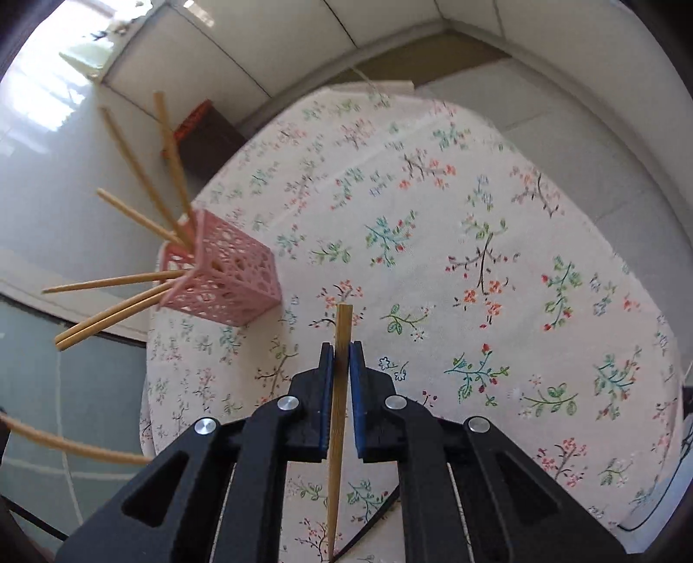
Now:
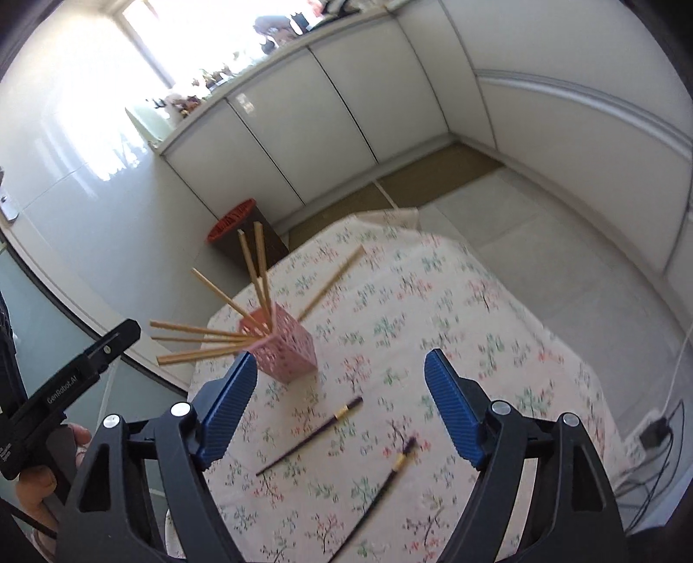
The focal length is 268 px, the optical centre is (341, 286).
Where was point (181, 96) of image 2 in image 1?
[124, 21]
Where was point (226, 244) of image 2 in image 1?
[182, 154]
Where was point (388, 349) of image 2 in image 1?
[392, 270]
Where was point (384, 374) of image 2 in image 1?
[387, 315]
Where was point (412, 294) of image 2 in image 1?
[425, 180]
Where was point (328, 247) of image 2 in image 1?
[292, 128]
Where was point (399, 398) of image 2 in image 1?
[416, 358]
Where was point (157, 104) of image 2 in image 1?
[96, 36]
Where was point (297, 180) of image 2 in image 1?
[260, 73]
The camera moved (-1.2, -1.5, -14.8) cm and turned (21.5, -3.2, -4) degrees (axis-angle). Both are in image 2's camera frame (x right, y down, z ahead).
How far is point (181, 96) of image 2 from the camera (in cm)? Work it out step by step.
Match in image 1: (124, 21)
Lens distortion: too large to triangulate
Depth by eye ~ 113.0 cm
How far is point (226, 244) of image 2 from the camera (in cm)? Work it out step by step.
Match in image 1: (182, 154)
Lens distortion: too large to triangulate
Depth by eye ~ 100.8 cm
